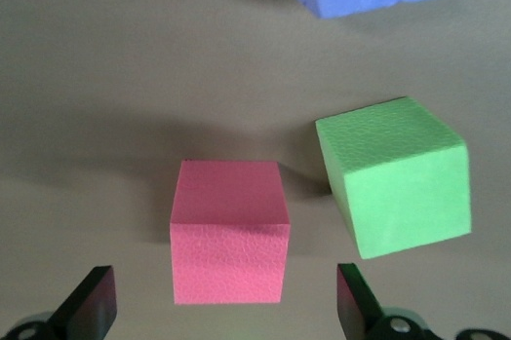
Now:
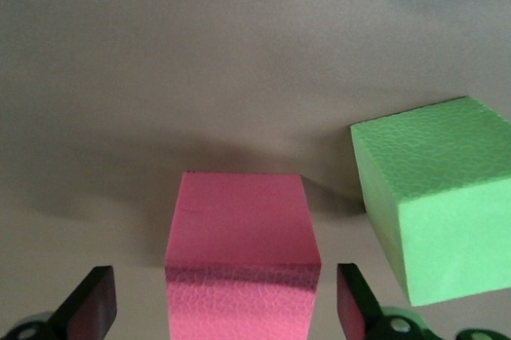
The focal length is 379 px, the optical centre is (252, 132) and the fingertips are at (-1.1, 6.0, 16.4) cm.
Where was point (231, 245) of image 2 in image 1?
[221, 210]
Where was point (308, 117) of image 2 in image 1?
[282, 114]
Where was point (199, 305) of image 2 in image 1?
[196, 259]
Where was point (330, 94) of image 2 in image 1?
[298, 95]
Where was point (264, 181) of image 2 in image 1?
[248, 166]
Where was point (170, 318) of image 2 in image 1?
[173, 271]
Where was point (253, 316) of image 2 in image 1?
[238, 269]
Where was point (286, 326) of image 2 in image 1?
[264, 278]
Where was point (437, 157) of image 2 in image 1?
[376, 141]
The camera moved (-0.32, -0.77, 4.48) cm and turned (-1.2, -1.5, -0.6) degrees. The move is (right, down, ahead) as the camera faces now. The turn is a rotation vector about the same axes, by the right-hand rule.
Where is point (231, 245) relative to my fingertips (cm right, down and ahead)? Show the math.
Same point in image 1: (221, 210)
Lens distortion: small
Corrected for the turn = (221, 210) rotated by (1.2, 1.5, 0.6) degrees = (230, 201)
Shift in y = 201 − 245 = -44 px
Pixels from centre = 201 − 132 = 69 px
Depth = (focal length × move down − pixels from centre × move ahead) / shift = (379 × (-0.77) − 69 × 4.48) / (-44) = (-291.83 − 309.12) / (-44) = -600.95 / (-44) = 13.7 cm
Right of the camera = (x − centre x) × depth / focal length = (231 − 252) × 13.7 / 379 = -0.8 cm
Down from the camera = (y − centre y) × depth / focal length = (245 − 132) × 13.7 / 379 = 4.1 cm
From the fingertips = (right, down, depth) − fingertips = (-0.8, 4.1, 13.7) − (-1.1, 6.0, 16.4) = (0.3, -1.9, -2.7) cm
Between the fingers? no
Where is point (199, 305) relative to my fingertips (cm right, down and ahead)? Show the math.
Same point in image 1: (196, 259)
Lens distortion: small
Corrected for the turn = (196, 259) rotated by (1.2, 1.5, 0.6) degrees = (205, 249)
Shift in y = 249 − 305 = -56 px
Pixels from centre = 249 − 132 = 117 px
Depth = (focal length × move down − pixels from centre × move ahead) / shift = (379 × (-0.77) − 117 × 4.48) / (-56) = (-291.83 − 524.16) / (-56) = -815.99 / (-56) = 14.6 cm
Right of the camera = (x − centre x) × depth / focal length = (199 − 252) × 14.6 / 379 = -2.0 cm
Down from the camera = (y − centre y) × depth / focal length = (305 − 132) × 14.6 / 379 = 6.7 cm
From the fingertips = (right, down, depth) − fingertips = (-2.0, 6.7, 14.6) − (-1.1, 6.0, 16.4) = (-0.9, 0.7, -1.8) cm
Between the fingers? yes
